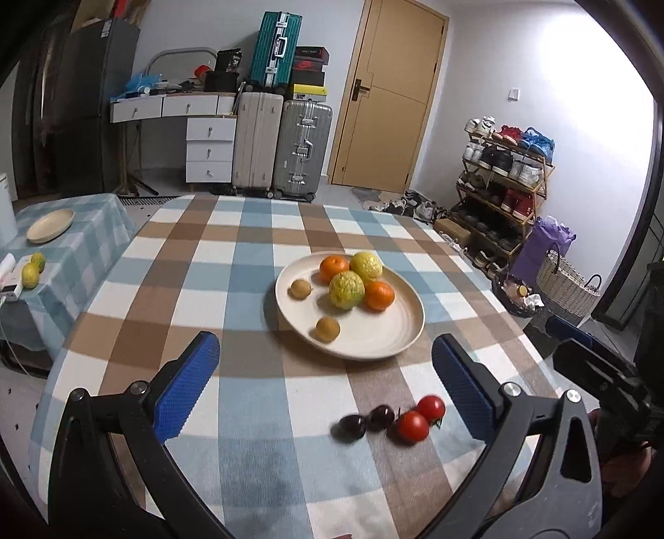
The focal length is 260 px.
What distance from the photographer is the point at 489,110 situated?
61.30 inches

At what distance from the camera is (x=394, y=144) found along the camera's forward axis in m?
2.36

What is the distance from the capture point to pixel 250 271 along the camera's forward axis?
14.57 inches

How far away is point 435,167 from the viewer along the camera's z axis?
7.617 feet

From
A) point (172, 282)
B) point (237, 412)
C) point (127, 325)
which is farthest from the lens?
point (172, 282)

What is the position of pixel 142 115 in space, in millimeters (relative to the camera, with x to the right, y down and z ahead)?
(-1225, -966, 1181)

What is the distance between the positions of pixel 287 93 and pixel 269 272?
1.70 m

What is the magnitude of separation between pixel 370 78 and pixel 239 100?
1.26 metres

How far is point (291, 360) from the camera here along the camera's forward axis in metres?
0.26

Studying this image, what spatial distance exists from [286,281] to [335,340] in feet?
0.35

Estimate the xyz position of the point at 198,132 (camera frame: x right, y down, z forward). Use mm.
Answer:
(-858, -860, 1422)

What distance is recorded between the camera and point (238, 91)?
1398 mm

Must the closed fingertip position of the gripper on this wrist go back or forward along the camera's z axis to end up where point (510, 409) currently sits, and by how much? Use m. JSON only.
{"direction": "back", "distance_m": 0.079}

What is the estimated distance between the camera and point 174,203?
51.7cm

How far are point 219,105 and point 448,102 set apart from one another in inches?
84.18

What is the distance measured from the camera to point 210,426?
173mm

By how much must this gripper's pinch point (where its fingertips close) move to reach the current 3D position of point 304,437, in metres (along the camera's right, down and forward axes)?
(-0.018, 0.123, 0.055)

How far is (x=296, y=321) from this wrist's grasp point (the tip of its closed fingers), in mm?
177

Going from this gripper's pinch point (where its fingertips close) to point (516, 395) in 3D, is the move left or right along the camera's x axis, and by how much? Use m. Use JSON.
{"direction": "right", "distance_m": 0.061}

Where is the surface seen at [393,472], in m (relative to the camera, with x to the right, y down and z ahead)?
(0.061, 0.191, 0.162)

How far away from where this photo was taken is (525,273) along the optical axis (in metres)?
1.16

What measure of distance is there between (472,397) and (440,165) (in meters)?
2.64

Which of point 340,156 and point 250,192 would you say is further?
point 340,156

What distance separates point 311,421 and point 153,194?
78.81 inches

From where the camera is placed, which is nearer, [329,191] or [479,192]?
[479,192]

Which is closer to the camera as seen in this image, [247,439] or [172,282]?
[247,439]

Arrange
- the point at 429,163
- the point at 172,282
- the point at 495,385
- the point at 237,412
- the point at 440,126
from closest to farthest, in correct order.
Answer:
1. the point at 495,385
2. the point at 237,412
3. the point at 172,282
4. the point at 440,126
5. the point at 429,163
